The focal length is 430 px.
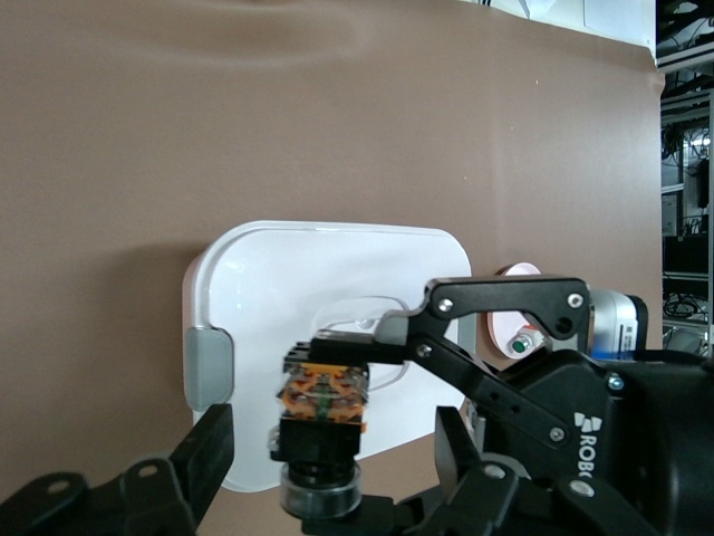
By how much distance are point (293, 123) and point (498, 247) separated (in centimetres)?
45.0

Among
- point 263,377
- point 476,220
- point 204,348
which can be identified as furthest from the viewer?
point 476,220

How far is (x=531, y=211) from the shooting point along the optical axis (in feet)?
2.828

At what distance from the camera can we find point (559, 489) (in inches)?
4.03

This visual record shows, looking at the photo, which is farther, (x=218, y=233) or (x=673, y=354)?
(x=218, y=233)

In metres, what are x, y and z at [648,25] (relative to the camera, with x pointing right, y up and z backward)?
(0.761, 0.653, -1.133)

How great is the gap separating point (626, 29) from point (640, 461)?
1.253 meters

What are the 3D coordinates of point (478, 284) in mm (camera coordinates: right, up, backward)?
(51, -5, -189)

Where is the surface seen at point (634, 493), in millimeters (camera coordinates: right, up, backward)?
(104, -84, -163)

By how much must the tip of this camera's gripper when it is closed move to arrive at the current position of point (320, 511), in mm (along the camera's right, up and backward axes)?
(-6, -35, -11)

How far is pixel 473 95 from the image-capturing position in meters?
0.742

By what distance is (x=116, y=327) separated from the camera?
1.440 ft

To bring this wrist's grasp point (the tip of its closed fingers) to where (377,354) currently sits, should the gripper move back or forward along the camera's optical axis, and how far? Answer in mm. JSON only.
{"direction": "forward", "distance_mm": 27}

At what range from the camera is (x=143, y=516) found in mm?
86

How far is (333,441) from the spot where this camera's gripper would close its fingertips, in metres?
0.013

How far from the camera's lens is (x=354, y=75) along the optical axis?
0.596 m

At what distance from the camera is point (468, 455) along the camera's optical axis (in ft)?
0.395

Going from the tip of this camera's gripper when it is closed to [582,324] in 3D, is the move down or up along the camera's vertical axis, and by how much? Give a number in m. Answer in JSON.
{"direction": "up", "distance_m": 0.040}

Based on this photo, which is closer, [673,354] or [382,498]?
[382,498]

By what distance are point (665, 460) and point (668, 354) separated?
8.8 centimetres

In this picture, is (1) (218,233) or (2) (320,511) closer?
(2) (320,511)

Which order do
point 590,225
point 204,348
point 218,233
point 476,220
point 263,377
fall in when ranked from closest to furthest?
point 204,348 → point 263,377 → point 218,233 → point 476,220 → point 590,225

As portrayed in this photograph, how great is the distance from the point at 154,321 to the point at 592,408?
0.426m

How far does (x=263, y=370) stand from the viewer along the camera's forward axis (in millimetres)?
369

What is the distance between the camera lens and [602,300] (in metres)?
0.214

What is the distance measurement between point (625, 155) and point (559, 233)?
369mm

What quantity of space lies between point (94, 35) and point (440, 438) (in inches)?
19.09
